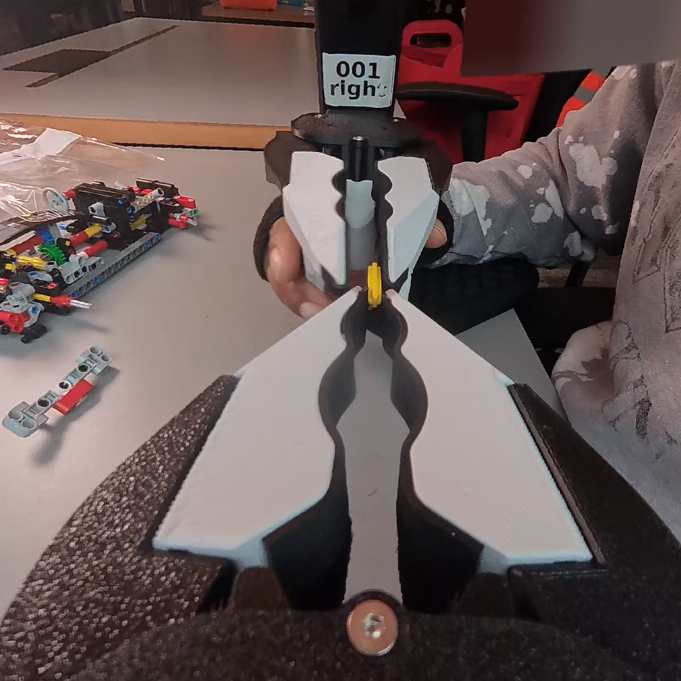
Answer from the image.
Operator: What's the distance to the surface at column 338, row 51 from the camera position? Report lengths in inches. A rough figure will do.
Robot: 9 inches
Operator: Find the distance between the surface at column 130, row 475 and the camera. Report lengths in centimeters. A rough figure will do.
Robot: 8 centimeters
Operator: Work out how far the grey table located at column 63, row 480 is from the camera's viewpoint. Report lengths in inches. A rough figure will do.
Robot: 10 inches
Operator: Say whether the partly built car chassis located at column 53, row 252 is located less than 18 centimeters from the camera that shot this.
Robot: no
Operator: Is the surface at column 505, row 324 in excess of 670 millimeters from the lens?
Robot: no
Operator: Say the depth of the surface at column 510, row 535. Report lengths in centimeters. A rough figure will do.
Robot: 6 centimeters
